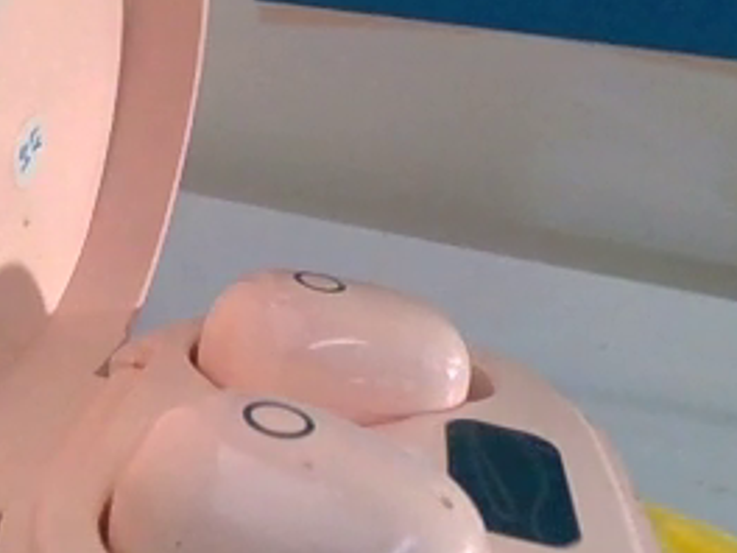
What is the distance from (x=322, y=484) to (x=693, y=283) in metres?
0.737

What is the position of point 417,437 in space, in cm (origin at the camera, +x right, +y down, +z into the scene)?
(0.4, 1.2, 8.3)

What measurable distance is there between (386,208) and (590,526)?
0.758m

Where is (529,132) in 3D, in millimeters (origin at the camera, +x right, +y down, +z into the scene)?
(111, -100, 757)

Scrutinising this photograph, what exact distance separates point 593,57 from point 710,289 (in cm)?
18.0

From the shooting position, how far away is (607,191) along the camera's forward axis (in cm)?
75.5

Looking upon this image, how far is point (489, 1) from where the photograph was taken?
72.5cm

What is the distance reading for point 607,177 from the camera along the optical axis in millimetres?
751

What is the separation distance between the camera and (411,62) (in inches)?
30.17

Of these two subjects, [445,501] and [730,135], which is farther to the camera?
[730,135]

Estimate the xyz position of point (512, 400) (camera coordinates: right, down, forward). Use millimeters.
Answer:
(11, 10, 90)

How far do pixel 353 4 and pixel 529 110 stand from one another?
144 millimetres

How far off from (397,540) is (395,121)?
2.436 ft

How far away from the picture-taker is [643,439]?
55.3 centimetres

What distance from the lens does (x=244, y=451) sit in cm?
6.4

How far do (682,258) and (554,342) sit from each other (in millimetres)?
177

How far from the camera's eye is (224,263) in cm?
69.9

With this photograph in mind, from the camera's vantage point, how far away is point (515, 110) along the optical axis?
753mm

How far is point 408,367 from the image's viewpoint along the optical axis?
0.086 metres
